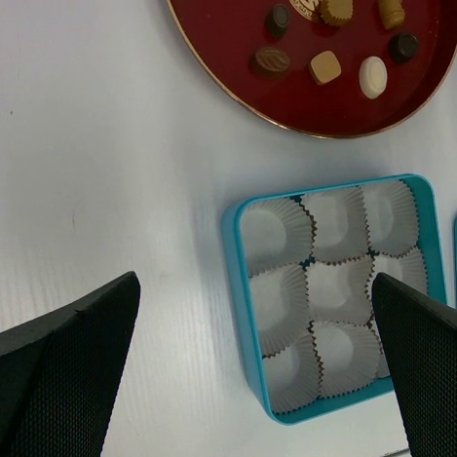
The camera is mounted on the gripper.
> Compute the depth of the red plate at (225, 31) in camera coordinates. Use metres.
Approximately 0.329 m.
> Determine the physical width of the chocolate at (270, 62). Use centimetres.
3.4 cm wide.
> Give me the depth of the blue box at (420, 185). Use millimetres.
343 mm.
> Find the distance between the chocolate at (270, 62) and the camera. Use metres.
Looks like 0.331 m.
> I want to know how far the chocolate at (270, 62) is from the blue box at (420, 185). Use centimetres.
I get 17.2 cm.
